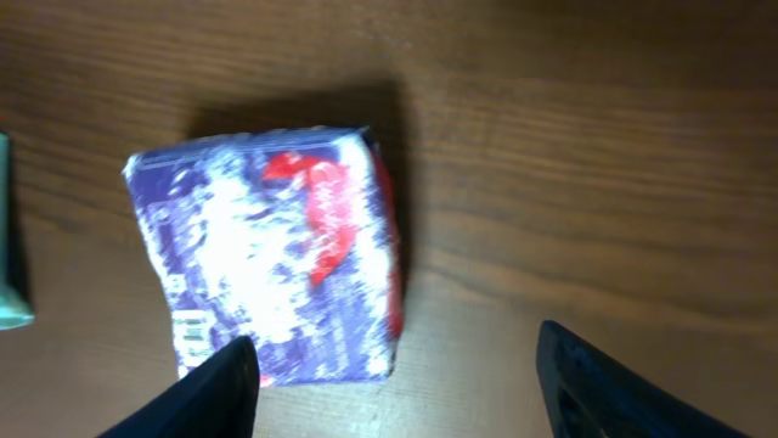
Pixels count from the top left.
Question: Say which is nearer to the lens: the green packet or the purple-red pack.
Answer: the purple-red pack

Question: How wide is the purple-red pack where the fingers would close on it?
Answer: roughly 11.7 cm

